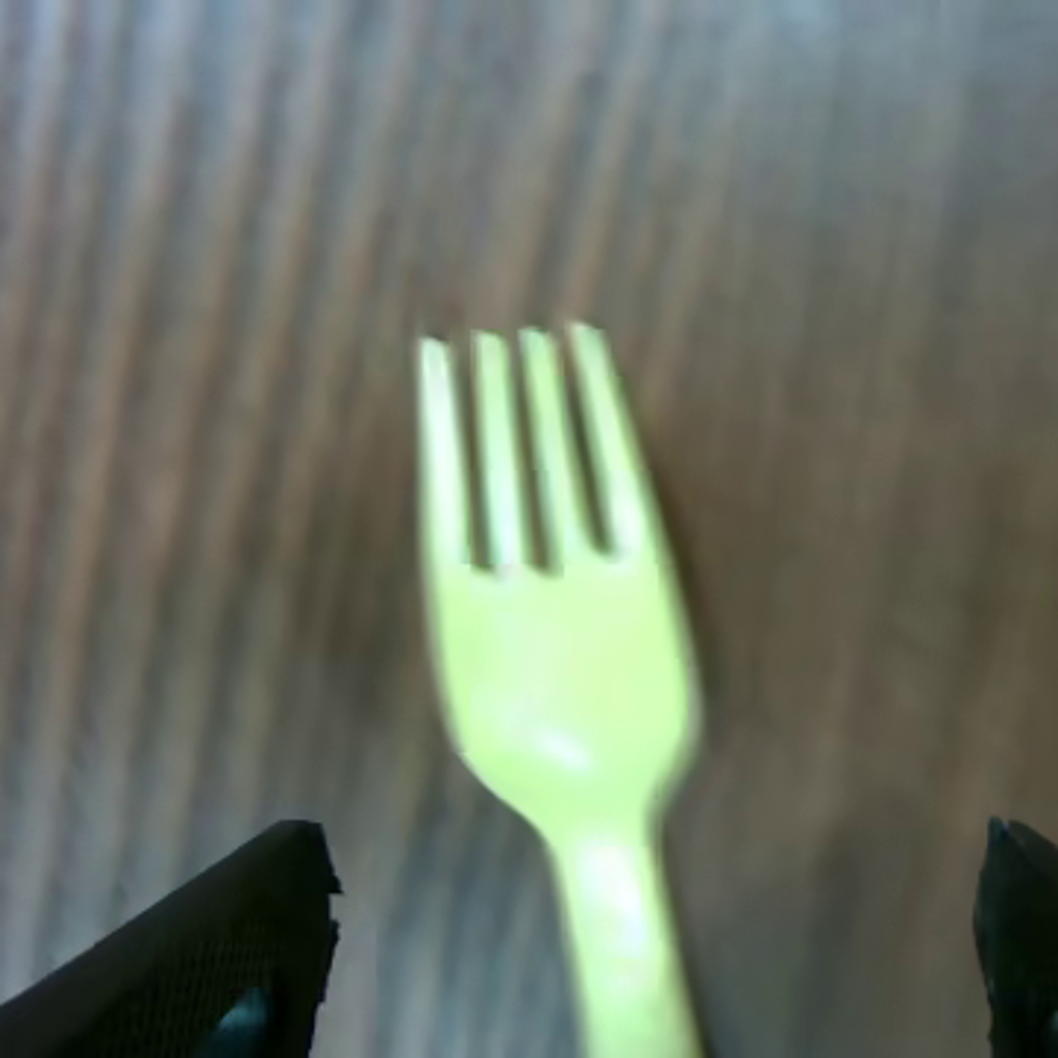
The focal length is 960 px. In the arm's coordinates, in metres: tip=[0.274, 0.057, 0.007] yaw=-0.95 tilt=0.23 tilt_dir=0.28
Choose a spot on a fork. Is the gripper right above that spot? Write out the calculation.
Fork: at (556, 653)
Spot straight below the gripper: (646, 816)
Gap right in the image ≈ -0.009 m
Gap up in the image ≈ 0.020 m
Image right, in the arm's axes = (cos(yaw), sin(yaw)) = (cos(-0.95), sin(-0.95)) = (0.582, -0.813)
Image up, in the arm's axes = (-sin(yaw), cos(yaw)) = (0.813, 0.582)
Move = gap right × image right + gap up × image up = -0.009 × (0.582, -0.813) + 0.020 × (0.813, 0.582) = (0.011, 0.019) m
Goal = tip + move = (0.274, 0.057) + (0.011, 0.019) = (0.285, 0.076) m
Distance to move = √(0.011² + 0.019²) = 0.022 m
Lined up (within 0.02 m)? 0.022 ≥ 0.02, so no
